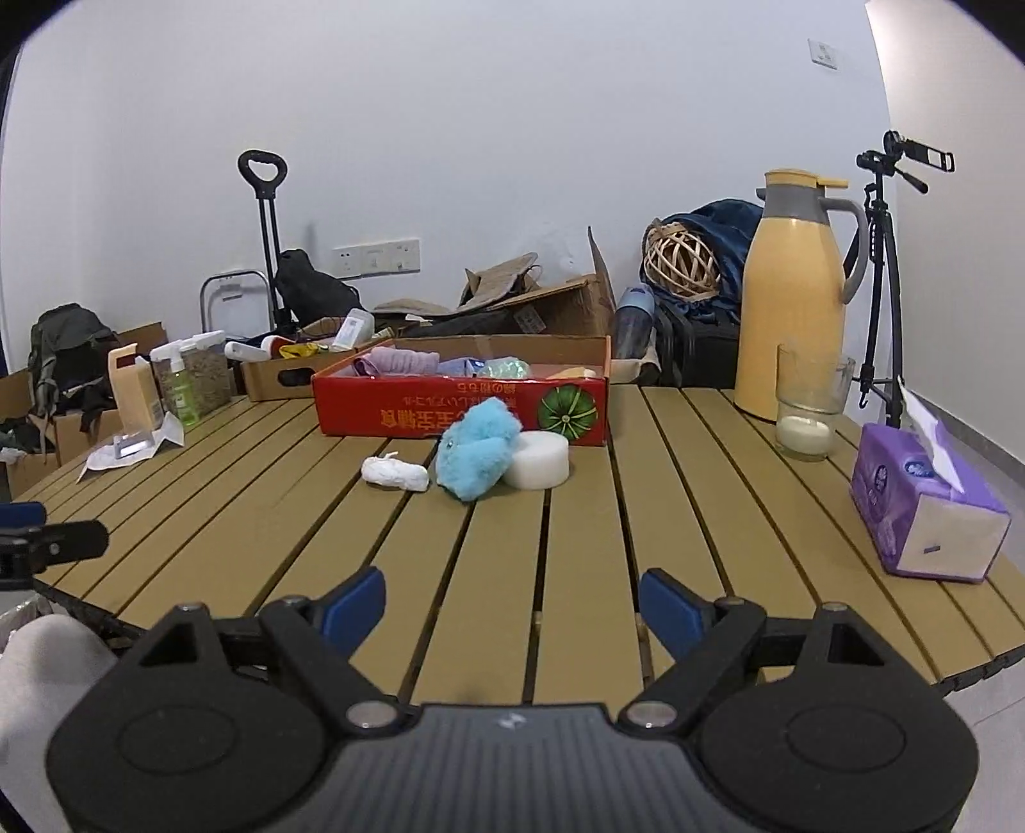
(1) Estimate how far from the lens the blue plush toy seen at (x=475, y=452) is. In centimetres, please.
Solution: 36.8 centimetres from the camera.
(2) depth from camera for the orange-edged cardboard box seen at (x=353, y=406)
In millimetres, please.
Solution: It's roughly 496 millimetres from the lens.
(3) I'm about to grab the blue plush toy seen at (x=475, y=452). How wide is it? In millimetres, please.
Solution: Something like 80 millimetres.
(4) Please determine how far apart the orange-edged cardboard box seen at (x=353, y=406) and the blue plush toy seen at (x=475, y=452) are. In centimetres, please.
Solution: 20.0 centimetres or so.
